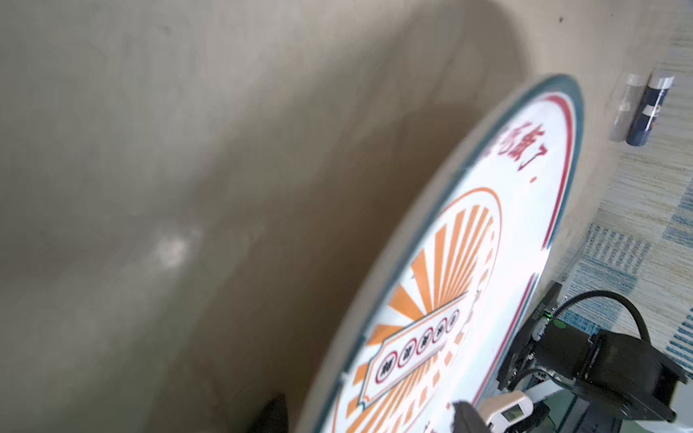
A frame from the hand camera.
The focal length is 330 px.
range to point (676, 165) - 52 centimetres.
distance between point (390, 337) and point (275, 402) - 4 centimetres.
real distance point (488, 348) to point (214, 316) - 20 centimetres.
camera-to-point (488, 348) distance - 21 centimetres.
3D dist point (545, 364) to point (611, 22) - 37 centimetres.
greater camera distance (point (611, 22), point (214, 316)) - Point (611, 22).
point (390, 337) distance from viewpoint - 11 centimetres.
